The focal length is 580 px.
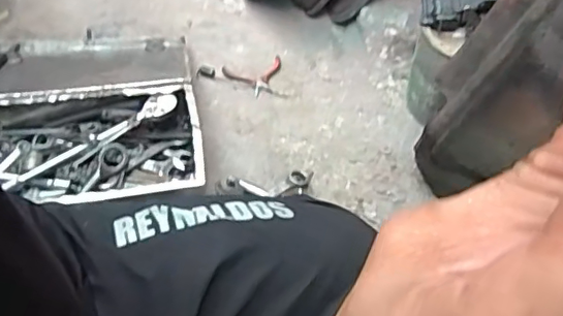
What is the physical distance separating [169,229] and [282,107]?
603 millimetres

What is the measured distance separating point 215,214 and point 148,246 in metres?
0.070

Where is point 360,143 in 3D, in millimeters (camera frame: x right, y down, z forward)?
(143, -30, 1070)

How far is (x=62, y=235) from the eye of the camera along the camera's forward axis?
531 millimetres

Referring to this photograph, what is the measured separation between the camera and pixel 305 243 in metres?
0.560

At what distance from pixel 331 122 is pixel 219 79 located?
9.70 inches

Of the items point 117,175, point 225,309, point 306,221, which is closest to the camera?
point 225,309

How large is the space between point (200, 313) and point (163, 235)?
0.081 meters

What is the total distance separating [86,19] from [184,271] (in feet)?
3.191

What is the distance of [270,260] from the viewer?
54.4 centimetres

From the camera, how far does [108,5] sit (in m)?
1.336

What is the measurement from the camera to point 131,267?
1.732 ft

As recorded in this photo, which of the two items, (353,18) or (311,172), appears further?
(353,18)

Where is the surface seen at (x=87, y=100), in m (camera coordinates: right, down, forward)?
(-0.337, -0.101, 0.994)

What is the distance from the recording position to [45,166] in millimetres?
908

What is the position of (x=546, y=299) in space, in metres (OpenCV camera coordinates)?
(0.036, 0.019, 0.082)

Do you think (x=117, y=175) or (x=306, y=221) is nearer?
(x=306, y=221)

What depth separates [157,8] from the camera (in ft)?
4.300

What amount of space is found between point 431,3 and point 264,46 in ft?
1.285

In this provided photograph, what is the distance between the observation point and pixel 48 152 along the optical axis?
94.9cm

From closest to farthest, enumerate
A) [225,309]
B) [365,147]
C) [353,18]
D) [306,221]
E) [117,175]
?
1. [225,309]
2. [306,221]
3. [117,175]
4. [365,147]
5. [353,18]

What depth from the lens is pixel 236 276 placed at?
1.746 ft

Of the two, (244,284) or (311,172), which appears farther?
(311,172)
